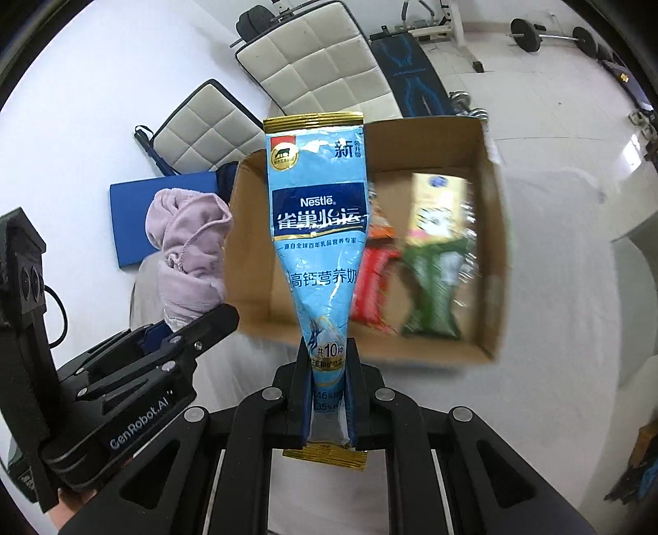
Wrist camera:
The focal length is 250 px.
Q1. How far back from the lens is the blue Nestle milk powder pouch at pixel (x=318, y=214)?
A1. In camera coordinates, the blue Nestle milk powder pouch at pixel (x=318, y=214) has a depth of 0.079 m.

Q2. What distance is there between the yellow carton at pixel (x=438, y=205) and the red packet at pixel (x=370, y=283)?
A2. Measured in 3D, the distance from the yellow carton at pixel (x=438, y=205) to the red packet at pixel (x=370, y=283) is 0.142 m.

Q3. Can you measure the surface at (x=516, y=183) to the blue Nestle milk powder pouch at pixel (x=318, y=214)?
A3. Measured point to point, the surface at (x=516, y=183) and the blue Nestle milk powder pouch at pixel (x=318, y=214) are 0.376 m apart.

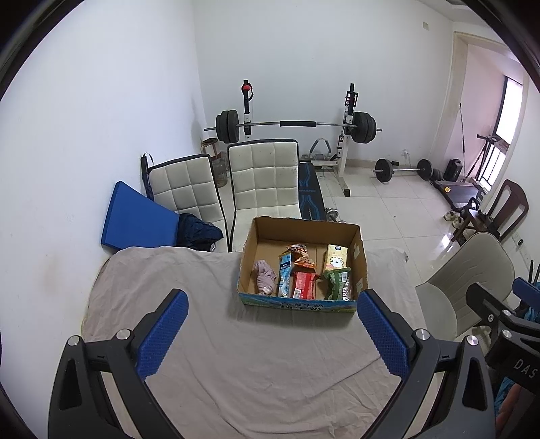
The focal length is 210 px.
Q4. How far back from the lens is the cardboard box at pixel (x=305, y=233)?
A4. In camera coordinates, the cardboard box at pixel (x=305, y=233) has a depth of 0.687 m.

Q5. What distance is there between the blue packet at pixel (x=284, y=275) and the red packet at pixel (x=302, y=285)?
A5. Measured in 3D, the distance from the blue packet at pixel (x=284, y=275) to the red packet at pixel (x=302, y=285) is 0.064 m.

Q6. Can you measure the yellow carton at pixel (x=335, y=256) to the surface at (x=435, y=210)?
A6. Measured point to point, the yellow carton at pixel (x=335, y=256) and the surface at (x=435, y=210) are 2.230 m apart.

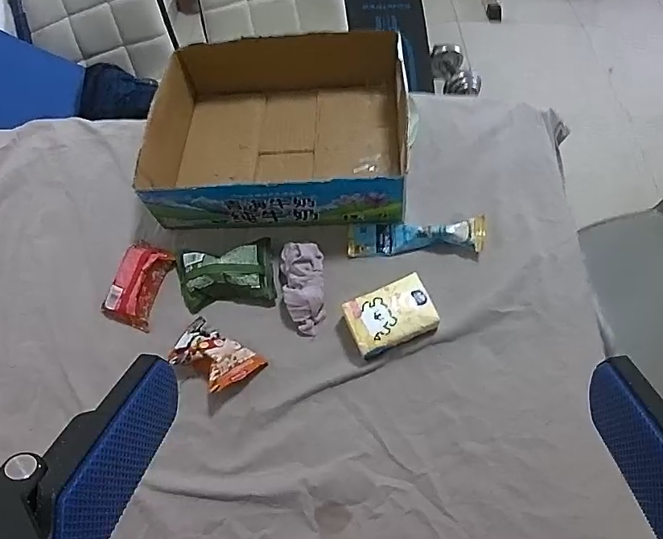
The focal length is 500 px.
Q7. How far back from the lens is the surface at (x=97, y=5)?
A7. In camera coordinates, the surface at (x=97, y=5) has a depth of 1.066 m.

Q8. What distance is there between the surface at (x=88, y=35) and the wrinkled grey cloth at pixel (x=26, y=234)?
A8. Measured in 3D, the distance from the surface at (x=88, y=35) to the wrinkled grey cloth at pixel (x=26, y=234) is 0.739 m.

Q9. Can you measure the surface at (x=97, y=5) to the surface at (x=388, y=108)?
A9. Measured point to point, the surface at (x=97, y=5) and the surface at (x=388, y=108) are 0.900 m apart.

